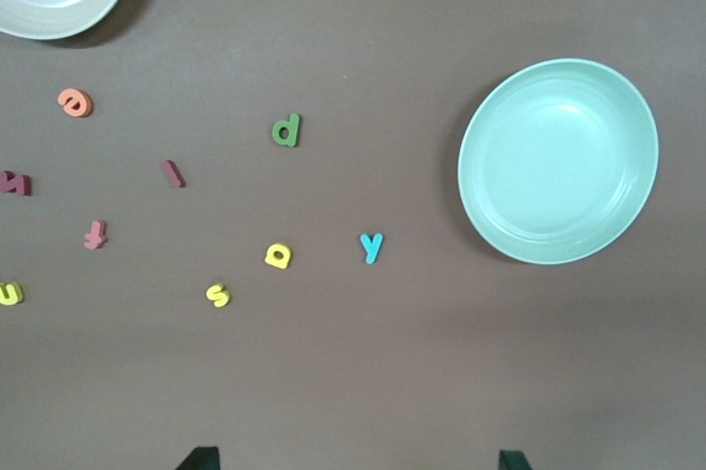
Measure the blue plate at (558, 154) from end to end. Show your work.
Physical span ~ 19.9 cm
Edge pixels: (510, 256), (605, 67)
Span in pixels = sqrt((605 - 510)**2 + (256 - 67)**2) = 212 px
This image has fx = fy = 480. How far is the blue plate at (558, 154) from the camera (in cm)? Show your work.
Distance = focal length * physical span / span in pixels = 480 * 19.9 / 212 = 45.1 cm
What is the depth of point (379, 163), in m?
0.49
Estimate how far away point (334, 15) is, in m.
0.45
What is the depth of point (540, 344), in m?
0.56
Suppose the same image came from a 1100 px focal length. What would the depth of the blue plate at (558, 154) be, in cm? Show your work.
Distance = focal length * physical span / span in pixels = 1100 * 19.9 / 212 = 103.3 cm
